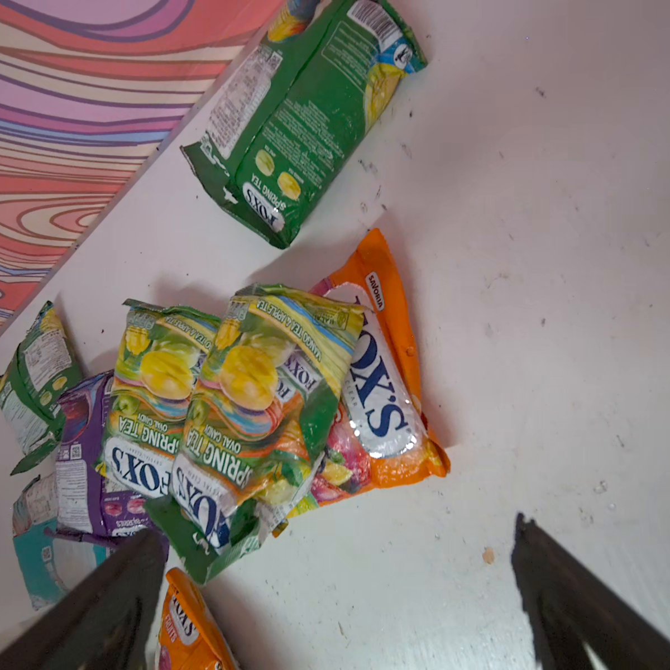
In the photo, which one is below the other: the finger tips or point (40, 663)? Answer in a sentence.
Point (40, 663) appears below the finger tips in the photo.
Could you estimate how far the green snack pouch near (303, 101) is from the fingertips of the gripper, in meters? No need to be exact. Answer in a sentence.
From the end effector fingertips to the green snack pouch near (303, 101) it is 0.24 meters.
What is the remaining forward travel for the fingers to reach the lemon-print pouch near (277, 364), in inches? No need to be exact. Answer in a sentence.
The gripper's remaining advance to be level with the lemon-print pouch near (277, 364) is 5 inches.
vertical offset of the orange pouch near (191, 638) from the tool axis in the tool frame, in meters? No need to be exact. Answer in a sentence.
For the arm to point straight at the orange pouch near (191, 638), its up/down shift in the end effector's frame is 0.21 meters down.
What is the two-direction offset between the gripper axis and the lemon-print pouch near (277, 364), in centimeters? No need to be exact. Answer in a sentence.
The sideways and vertical offset from the gripper's axis to the lemon-print pouch near (277, 364) is 3 centimeters to the left and 2 centimeters down.
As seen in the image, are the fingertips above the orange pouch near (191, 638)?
Yes.
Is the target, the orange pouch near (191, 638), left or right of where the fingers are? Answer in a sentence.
To grasp the orange pouch near (191, 638), the jaws have to slide left.
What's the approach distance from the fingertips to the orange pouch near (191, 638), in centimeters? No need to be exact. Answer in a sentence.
Depth-wise, along the approach, the orange pouch near (191, 638) lies in front of the fingers by 9 centimeters.
